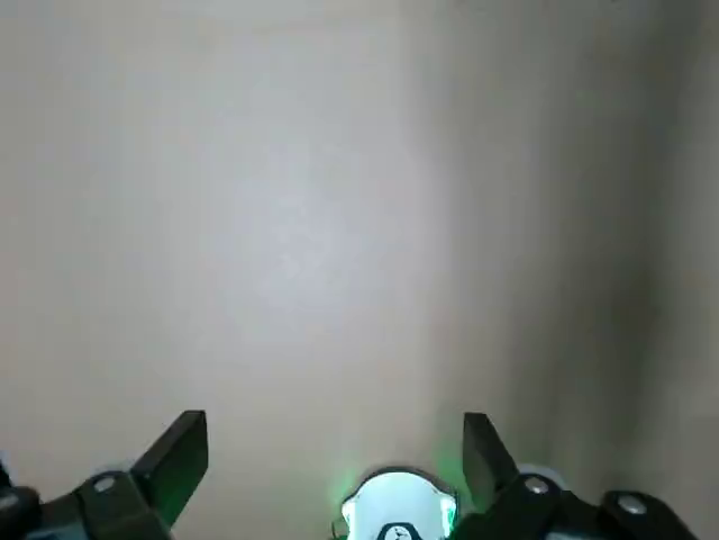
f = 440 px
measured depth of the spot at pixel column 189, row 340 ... 0.638m
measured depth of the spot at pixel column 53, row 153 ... 0.548m
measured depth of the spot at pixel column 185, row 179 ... 0.555m
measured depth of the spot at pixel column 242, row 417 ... 0.683m
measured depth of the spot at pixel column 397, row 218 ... 0.565m
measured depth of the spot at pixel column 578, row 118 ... 0.516m
